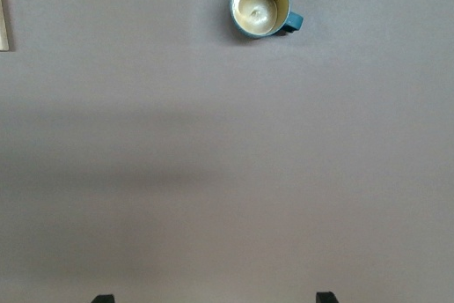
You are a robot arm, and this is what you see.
Which direction along each gripper axis, and how far, to get the fingertips on the handle, in m? Just the number. Count left and up and forward as positive.

(-0.091, 0.236, 0.350)

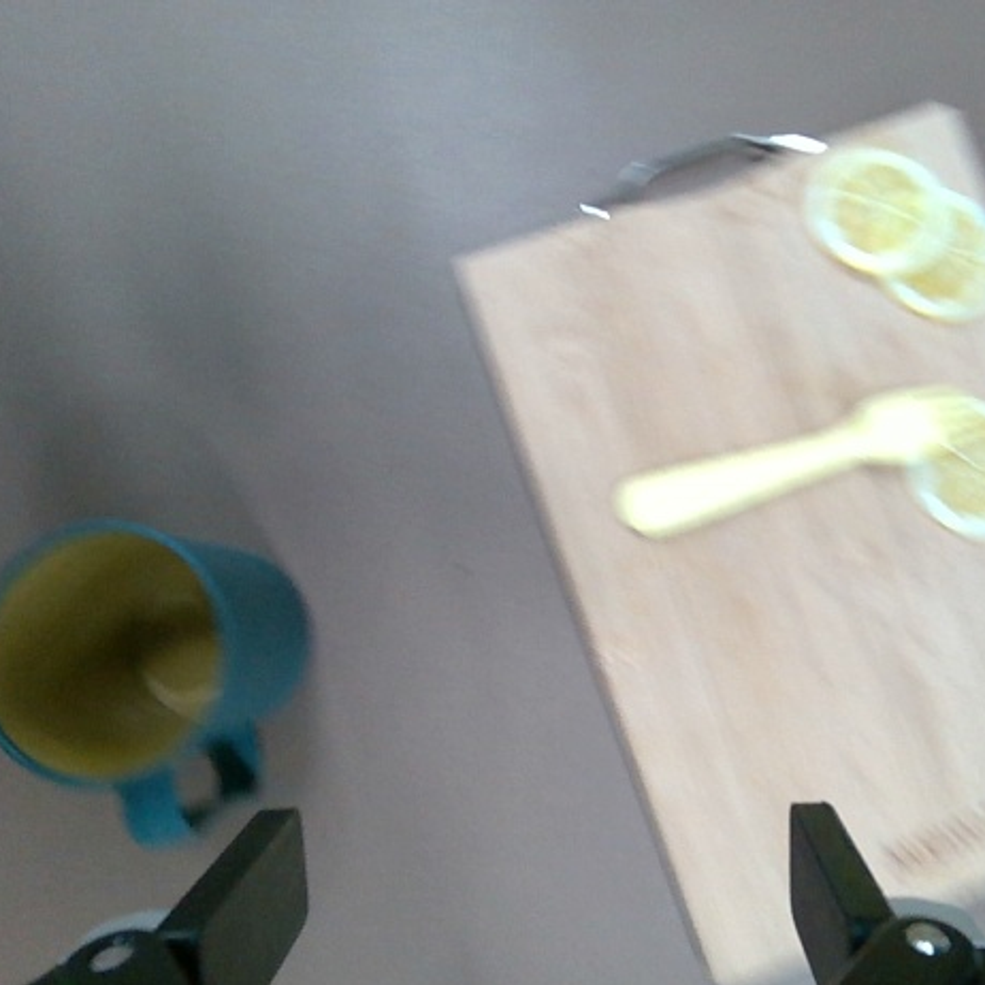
Which direction along each gripper axis, and how far, to get the fingertips on the handle at (x=664, y=502), in m? Just the number. Positive means left and up and forward.

(-0.037, 0.044, 0.185)

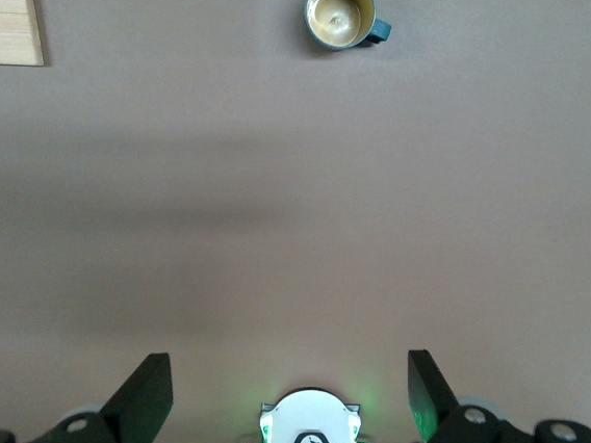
Which direction along each gripper axis, and how far, to get the fingertips on the handle, in m? Just the number. Use signs: + is left and up and forward.

(-0.091, 0.240, 0.350)

